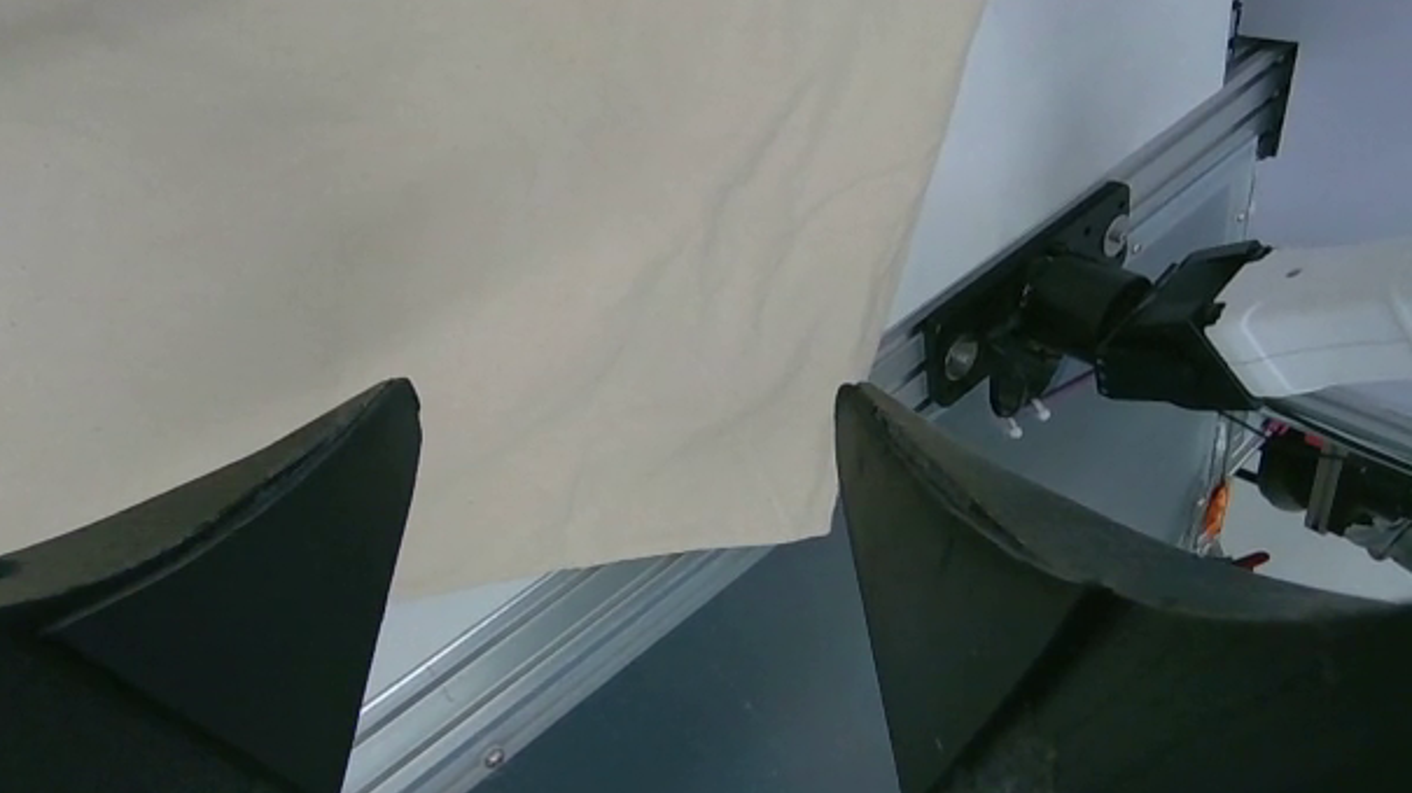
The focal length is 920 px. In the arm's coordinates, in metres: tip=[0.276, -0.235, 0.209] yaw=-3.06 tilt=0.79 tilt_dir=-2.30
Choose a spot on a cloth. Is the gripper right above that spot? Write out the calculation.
Cloth: at (495, 61)
Going straight down, the gripper lands at: (299, 167)
Gap right in the picture ≈ 0.070 m
Gap up in the picture ≈ 0.027 m
Picture right, in the arm's axes = (cos(yaw), sin(yaw)) = (cos(-3.06), sin(-3.06)) = (-0.997, -0.082)
Picture up, in the arm's axes = (-sin(yaw), cos(yaw)) = (0.082, -0.997)
Move = gap right * picture right + gap up * picture up = 0.070 * (-0.997, -0.082) + 0.027 * (0.082, -0.997) = (-0.068, -0.033) m
New position = tip + move = (0.276, -0.235) + (-0.068, -0.033) = (0.208, -0.268) m
Length of the move = sqrt((-0.068)^2 + (-0.033)^2) = 0.076 m
Lined up (within 0.02 m)? 0.076 >= 0.02, so no
